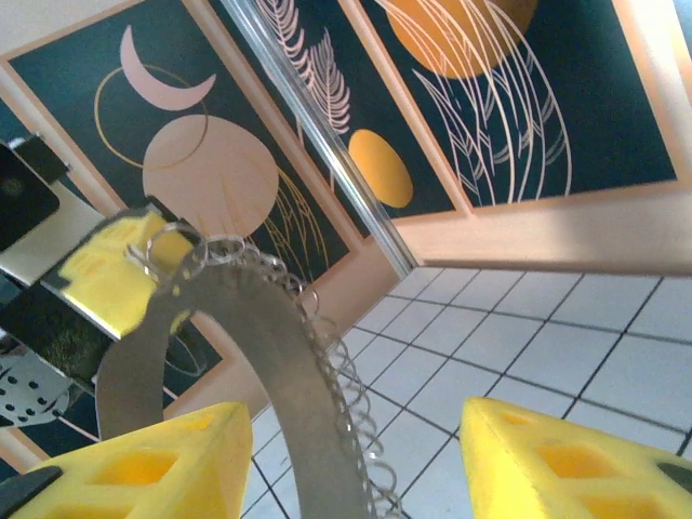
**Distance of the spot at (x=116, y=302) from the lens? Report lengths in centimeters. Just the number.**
16.6

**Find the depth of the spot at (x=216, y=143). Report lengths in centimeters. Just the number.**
82.4

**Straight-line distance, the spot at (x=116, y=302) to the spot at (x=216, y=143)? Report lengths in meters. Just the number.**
0.722

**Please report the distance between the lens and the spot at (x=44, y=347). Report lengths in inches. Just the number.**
8.0

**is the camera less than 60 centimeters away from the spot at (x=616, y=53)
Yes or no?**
Yes.

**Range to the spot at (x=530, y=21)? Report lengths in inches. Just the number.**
18.3

